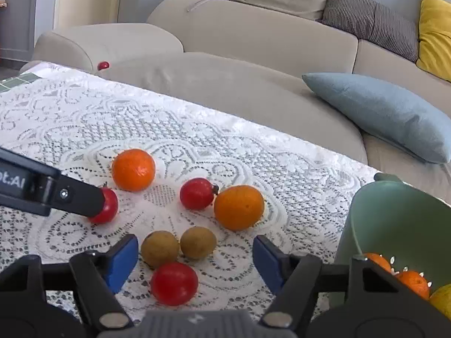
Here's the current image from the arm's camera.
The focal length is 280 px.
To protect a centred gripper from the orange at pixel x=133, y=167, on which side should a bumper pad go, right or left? left
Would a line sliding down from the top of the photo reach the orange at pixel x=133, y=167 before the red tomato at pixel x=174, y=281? yes
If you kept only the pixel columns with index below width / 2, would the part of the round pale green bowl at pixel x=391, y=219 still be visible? no
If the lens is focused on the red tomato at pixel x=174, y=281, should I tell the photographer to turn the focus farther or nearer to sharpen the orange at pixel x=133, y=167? farther
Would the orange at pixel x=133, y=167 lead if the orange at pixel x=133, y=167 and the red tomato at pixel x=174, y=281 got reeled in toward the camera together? no
